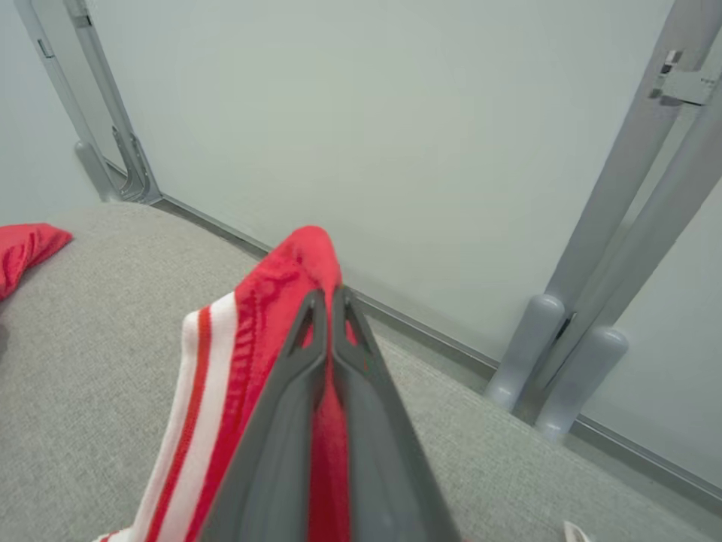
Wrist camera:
Query: Please tell me the depth of the surface at (541, 37) as seen from the camera. Measure in mm.
Result: 330 mm
Query: is the surface at (121, 455) nearer to camera compared to the surface at (356, 86)
Result: yes
Query: I'd like the distance from the camera to the surface at (184, 211). Measure in mm.
Result: 959 mm
Query: Which one is deeper in the image, the surface at (147, 31) or the surface at (159, 379)?
Result: the surface at (147, 31)
Query: What depth does the camera see the surface at (505, 224) at, in mm?
Result: 447 mm
